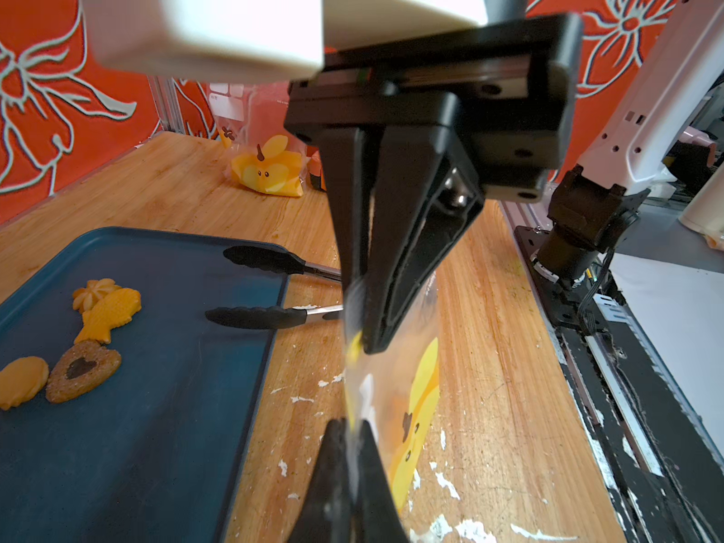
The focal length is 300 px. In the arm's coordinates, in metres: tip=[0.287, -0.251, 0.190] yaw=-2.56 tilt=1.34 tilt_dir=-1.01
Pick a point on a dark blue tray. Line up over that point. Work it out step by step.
Dark blue tray: pixel (120, 464)
Going straight down, the gripper lands at: (353, 434)
Gap right in the image ≈ -0.163 m
Gap up in the image ≈ 0.041 m (as if seen from straight overhead; perspective puts the point's pixel below the landing spot)
Image right, in the arm's axes = (cos(yaw), sin(yaw)) = (cos(-2.56), sin(-2.56)) = (-0.836, -0.549)
Image up, in the arm's axes = (-sin(yaw), cos(yaw)) = (0.549, -0.836)
Move = gap right × image right + gap up × image up = -0.163 × (-0.836, -0.549) + 0.041 × (0.549, -0.836) = (0.159, 0.055) m
New position = tip + move = (0.287, -0.251) + (0.159, 0.055) = (0.446, -0.196) m
Length of the move = √(0.159² + 0.055²) = 0.168 m
Lined up already (within 0.02 m)? 0.168 ≥ 0.02, so no
